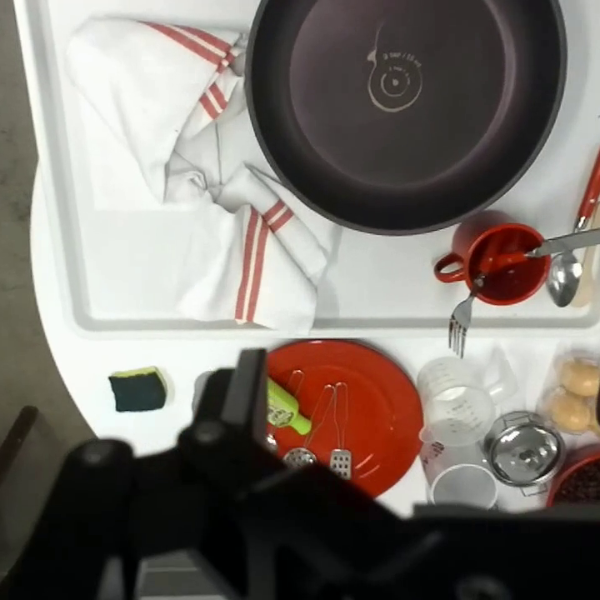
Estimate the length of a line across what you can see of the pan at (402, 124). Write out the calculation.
Actual span ≈ 29.6 cm
Edges: (250, 117), (555, 117)
Apparent span = 555 - 250 = 305 px
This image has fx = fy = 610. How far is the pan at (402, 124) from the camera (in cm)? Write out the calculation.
Depth = focal length · actual span / apparent span = 610 · 29.6 / 305 = 59.2 cm
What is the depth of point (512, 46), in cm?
60.7
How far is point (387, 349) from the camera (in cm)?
75.4
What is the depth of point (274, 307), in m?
0.707
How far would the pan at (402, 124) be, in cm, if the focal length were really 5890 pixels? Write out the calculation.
Depth = focal length · actual span / apparent span = 5890 · 29.6 / 305 = 571.6 cm
